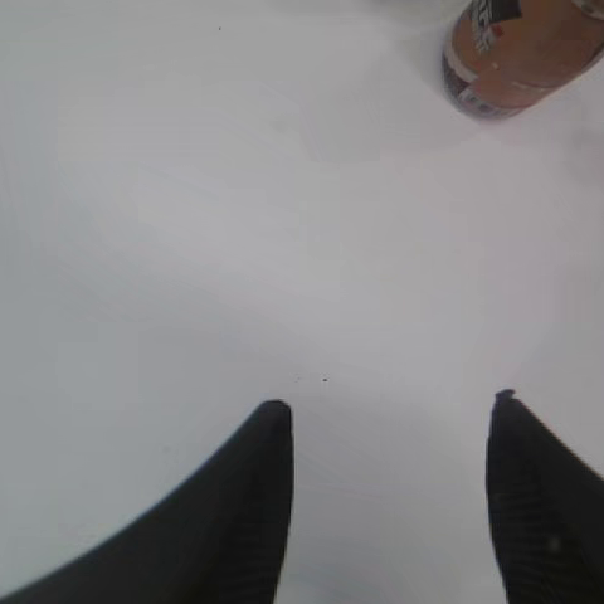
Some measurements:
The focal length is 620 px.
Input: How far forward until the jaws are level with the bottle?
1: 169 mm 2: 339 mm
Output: 1
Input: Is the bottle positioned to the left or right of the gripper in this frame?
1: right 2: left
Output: 1
